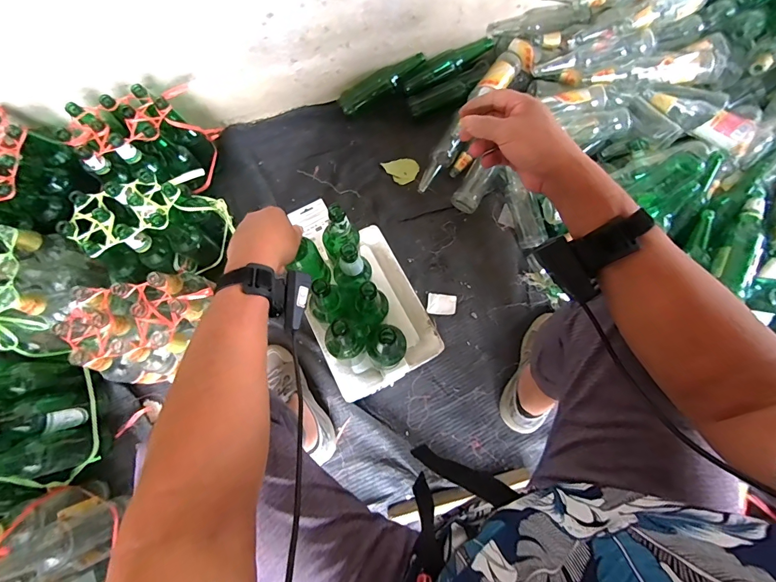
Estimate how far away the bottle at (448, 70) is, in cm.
105.5
